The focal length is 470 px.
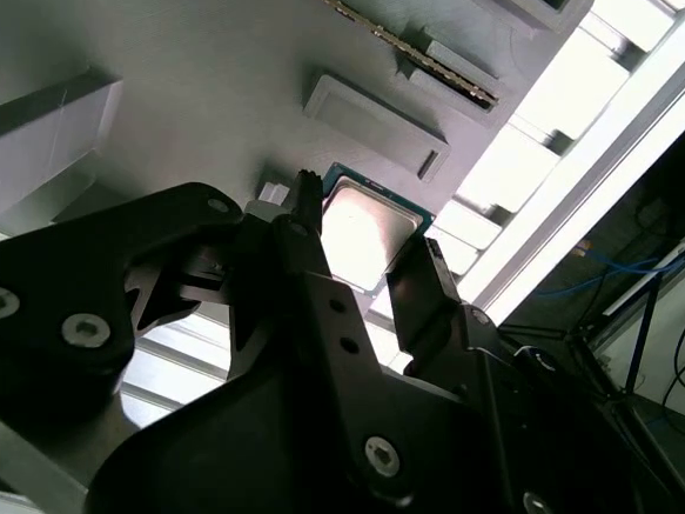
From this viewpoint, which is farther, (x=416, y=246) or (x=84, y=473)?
(x=416, y=246)

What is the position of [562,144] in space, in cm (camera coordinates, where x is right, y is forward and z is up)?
(9.5, 20.3, 4.9)

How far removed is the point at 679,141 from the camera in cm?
103.3

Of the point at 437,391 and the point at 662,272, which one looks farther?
the point at 662,272

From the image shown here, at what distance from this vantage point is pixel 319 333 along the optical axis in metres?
0.081

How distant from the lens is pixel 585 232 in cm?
22.4

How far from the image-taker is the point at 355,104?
17.4cm

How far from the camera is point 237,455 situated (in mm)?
62

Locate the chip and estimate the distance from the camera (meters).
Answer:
[365, 233], 0.151 meters

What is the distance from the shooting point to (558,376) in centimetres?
11.0

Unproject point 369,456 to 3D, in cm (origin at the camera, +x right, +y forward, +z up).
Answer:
(0.4, 6.4, -2.7)

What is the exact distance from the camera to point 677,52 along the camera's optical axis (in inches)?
7.27

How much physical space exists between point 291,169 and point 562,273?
4.005 ft

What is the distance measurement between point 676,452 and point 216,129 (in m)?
1.972

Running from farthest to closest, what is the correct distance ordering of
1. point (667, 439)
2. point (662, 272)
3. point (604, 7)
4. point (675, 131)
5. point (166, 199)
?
1. point (667, 439)
2. point (662, 272)
3. point (675, 131)
4. point (604, 7)
5. point (166, 199)

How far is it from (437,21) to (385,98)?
0.032 metres

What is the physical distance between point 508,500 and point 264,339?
0.174 feet

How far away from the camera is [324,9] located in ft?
0.549
